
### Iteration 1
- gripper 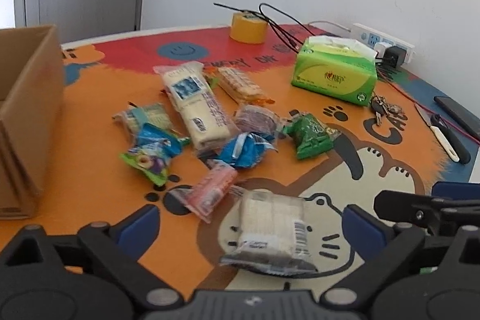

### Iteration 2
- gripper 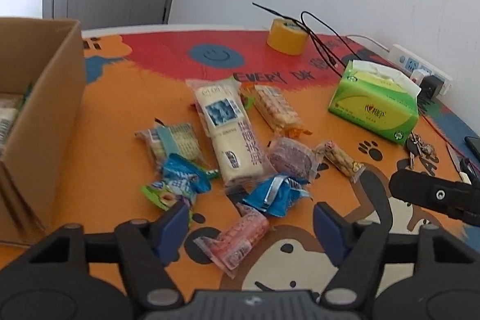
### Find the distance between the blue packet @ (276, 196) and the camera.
Around 10.5 inches.

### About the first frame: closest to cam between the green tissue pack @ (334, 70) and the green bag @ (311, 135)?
The green bag, I think.

